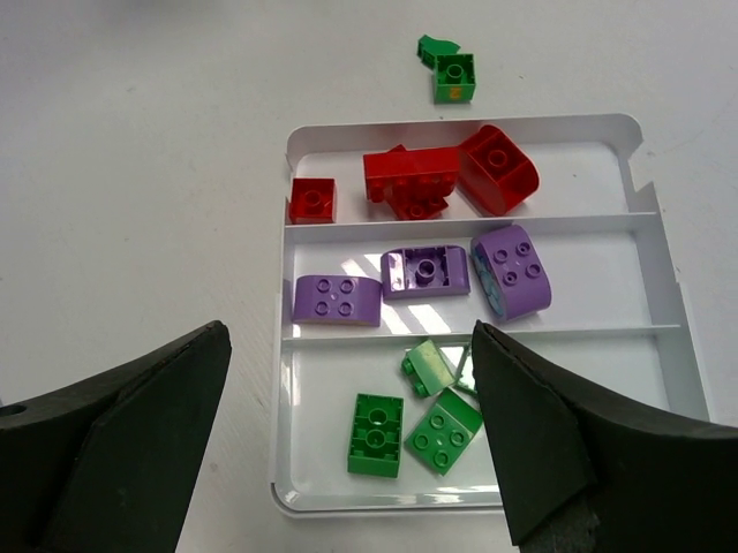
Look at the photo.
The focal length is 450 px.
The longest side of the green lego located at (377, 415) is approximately 2.0 inches.
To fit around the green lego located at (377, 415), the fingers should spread 1.3 inches.
